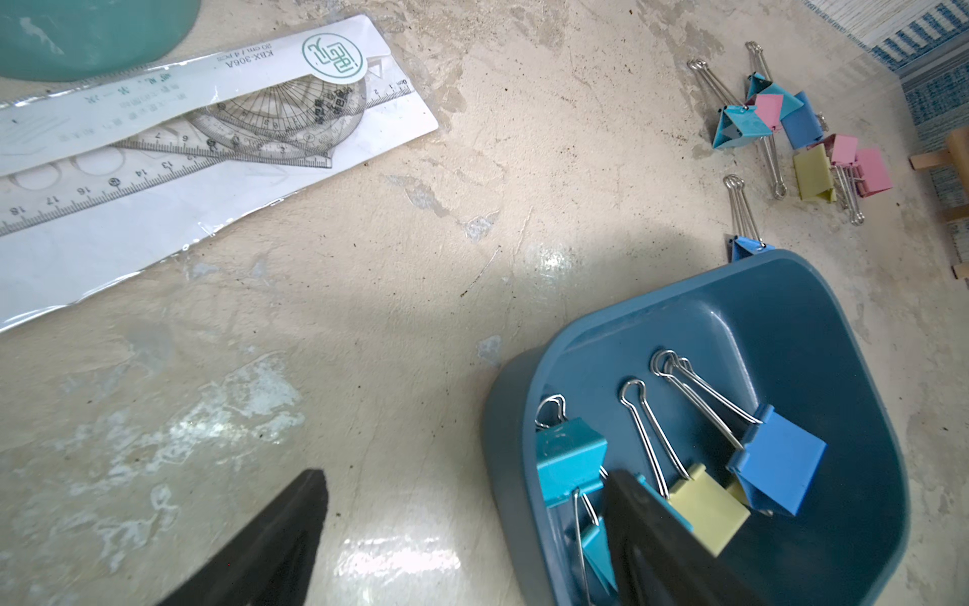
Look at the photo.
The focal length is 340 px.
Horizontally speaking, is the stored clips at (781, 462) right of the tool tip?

Yes

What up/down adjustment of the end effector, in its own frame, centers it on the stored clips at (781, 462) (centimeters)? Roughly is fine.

Down: 8cm

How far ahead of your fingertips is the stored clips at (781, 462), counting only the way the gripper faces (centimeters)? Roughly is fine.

7cm

